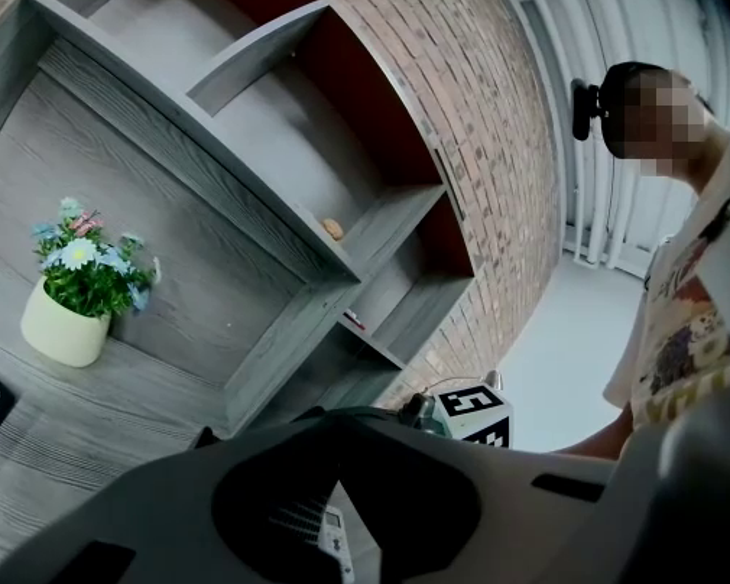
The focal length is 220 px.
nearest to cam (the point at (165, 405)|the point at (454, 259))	The point at (165, 405).
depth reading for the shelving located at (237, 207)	10.9 in.
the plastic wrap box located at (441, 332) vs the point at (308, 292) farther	Not in the image.
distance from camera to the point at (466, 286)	19.7 in.
